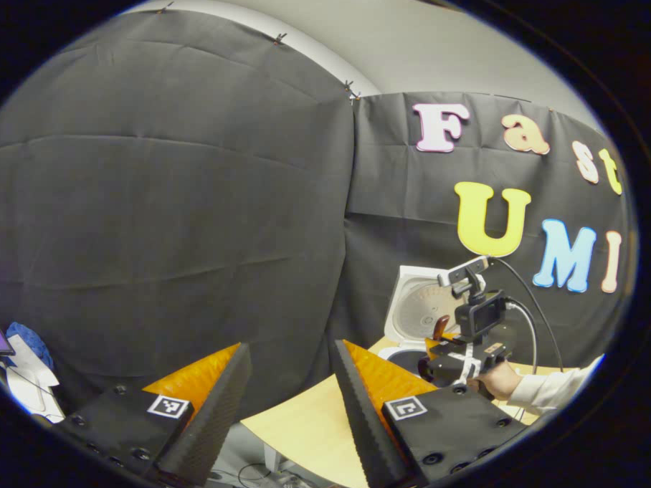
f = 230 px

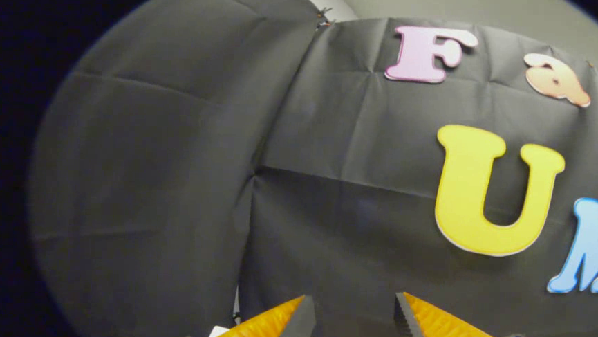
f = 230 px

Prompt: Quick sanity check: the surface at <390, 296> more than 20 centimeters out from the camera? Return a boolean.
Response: true

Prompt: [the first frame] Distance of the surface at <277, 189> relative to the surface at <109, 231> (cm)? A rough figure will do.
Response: 60 centimeters

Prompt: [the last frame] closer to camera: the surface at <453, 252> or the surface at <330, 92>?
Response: the surface at <453, 252>

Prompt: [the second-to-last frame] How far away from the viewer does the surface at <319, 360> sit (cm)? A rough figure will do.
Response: 112 centimeters

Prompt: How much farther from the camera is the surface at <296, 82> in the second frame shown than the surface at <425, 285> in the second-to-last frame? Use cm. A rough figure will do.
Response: 27 centimeters

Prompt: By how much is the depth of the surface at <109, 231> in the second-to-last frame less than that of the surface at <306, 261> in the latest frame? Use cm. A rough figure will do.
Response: 22 centimeters

